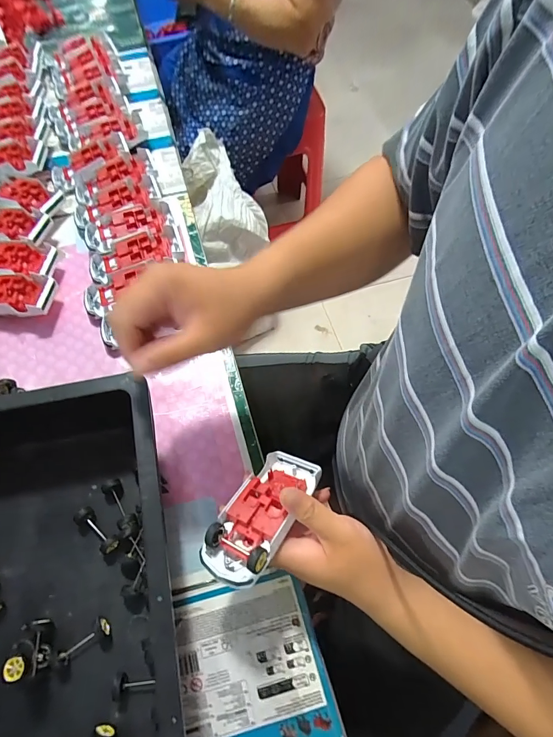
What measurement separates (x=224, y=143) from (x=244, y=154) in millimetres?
71

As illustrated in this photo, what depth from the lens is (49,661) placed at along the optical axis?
26.7 centimetres

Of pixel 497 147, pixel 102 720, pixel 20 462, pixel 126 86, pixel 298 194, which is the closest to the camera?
pixel 497 147

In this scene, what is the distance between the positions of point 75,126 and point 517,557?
0.804m

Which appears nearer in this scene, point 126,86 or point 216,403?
point 216,403

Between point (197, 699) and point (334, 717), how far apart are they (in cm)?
12.4

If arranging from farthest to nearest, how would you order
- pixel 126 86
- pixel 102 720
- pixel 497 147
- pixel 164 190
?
pixel 126 86
pixel 164 190
pixel 102 720
pixel 497 147

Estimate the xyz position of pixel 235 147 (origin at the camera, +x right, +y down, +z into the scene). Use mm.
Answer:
(-121, -577, 1022)

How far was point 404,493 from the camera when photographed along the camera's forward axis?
1.038 feet

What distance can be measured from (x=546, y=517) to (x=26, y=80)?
3.017ft

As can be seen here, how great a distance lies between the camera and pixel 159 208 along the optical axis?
52.7cm

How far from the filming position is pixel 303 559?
0.273 m

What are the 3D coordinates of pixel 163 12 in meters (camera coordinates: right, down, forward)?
(-0.358, -1.059, 1.182)

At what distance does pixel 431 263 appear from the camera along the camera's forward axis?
274 mm

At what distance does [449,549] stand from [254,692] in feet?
0.709

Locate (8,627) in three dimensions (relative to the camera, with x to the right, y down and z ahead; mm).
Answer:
(-257, 248, 286)

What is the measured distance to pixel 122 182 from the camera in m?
0.534

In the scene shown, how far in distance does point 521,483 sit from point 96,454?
37.9 cm

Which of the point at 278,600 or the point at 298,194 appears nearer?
the point at 278,600

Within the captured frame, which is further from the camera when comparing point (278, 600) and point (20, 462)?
point (20, 462)

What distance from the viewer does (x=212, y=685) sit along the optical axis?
0.935 feet

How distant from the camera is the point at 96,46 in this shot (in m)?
0.696

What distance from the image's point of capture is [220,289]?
0.894ft
